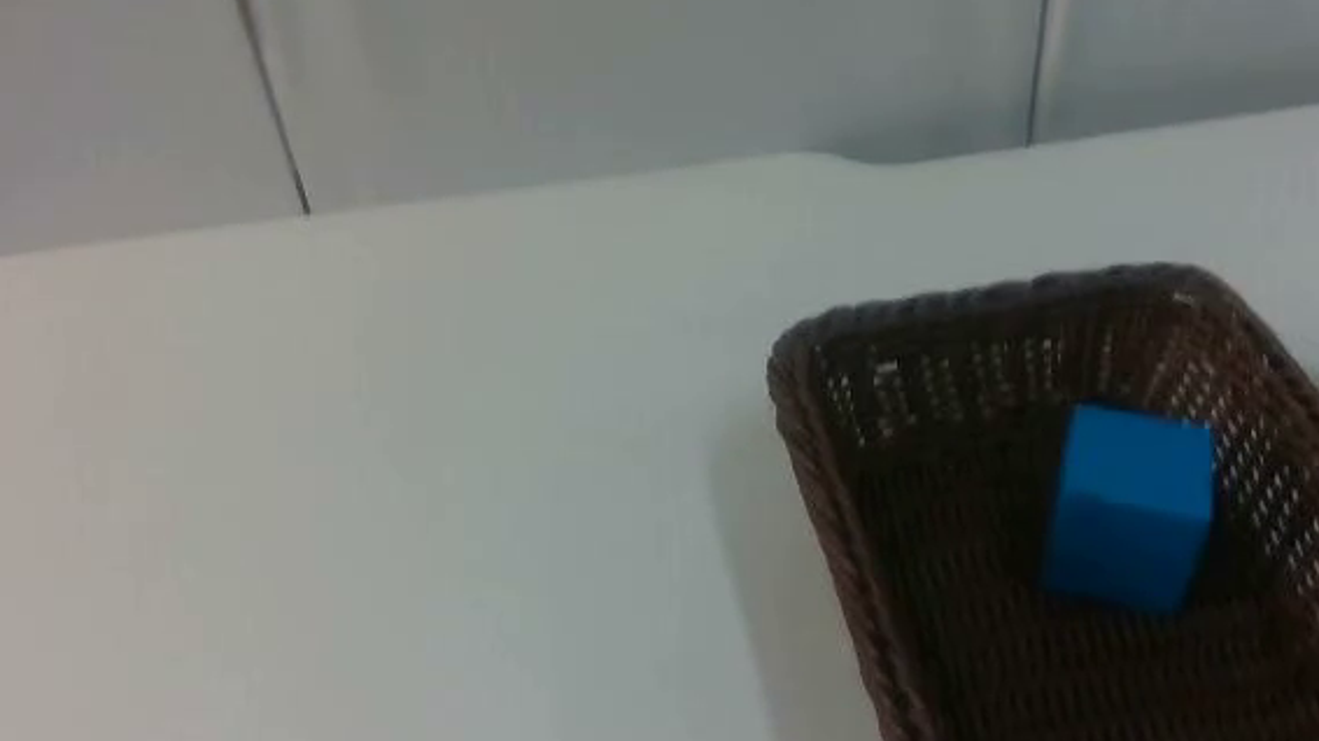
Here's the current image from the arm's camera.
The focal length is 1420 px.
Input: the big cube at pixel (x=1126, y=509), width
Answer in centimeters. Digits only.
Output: 5.1
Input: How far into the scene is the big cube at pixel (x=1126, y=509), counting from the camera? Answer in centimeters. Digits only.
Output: 48.8
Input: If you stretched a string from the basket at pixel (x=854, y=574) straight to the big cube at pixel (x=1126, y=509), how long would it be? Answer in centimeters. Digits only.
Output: 10.0
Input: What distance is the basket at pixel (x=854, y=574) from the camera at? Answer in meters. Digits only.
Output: 0.462
